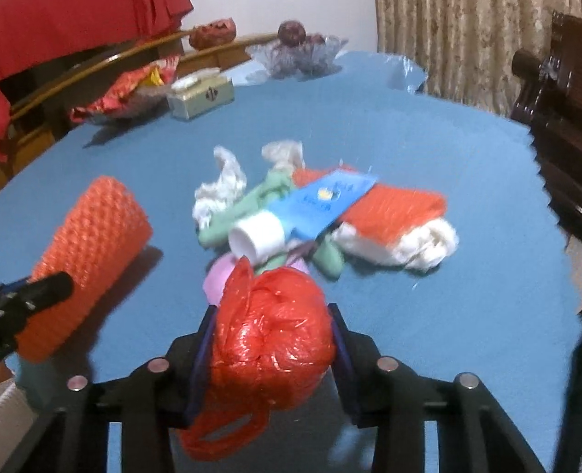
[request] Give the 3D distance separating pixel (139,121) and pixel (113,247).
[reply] Approx. 0.558m
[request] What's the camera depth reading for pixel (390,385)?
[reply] Approx. 0.067m
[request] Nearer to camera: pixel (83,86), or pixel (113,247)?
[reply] Pixel (113,247)
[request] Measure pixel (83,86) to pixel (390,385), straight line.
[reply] Approx. 1.738m
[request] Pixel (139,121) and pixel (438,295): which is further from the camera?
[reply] Pixel (139,121)
